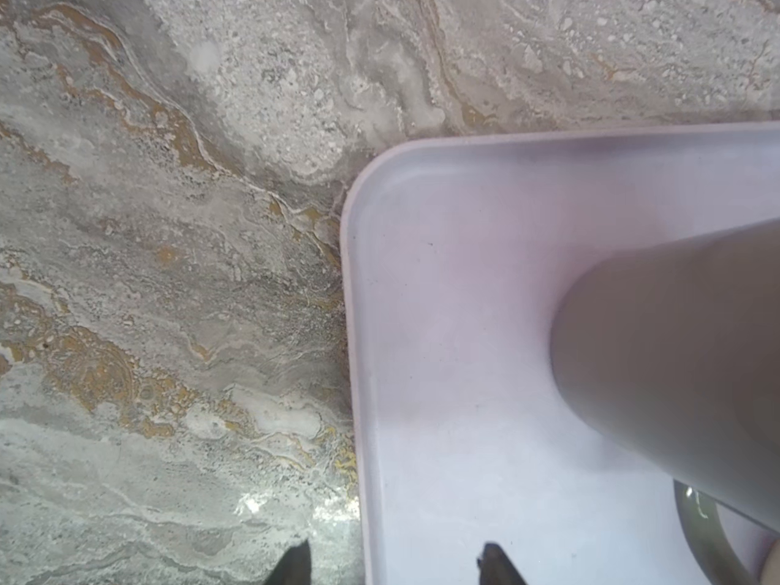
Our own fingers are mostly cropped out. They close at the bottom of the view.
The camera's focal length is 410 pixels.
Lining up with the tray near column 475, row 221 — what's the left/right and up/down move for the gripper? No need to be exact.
Right: 0.04 meters, then up: 0.05 meters

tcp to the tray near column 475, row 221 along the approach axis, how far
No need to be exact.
0.11 meters

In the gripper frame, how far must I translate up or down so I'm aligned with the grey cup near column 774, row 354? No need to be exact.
Up: 0.05 meters

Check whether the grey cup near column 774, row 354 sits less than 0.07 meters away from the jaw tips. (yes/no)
No

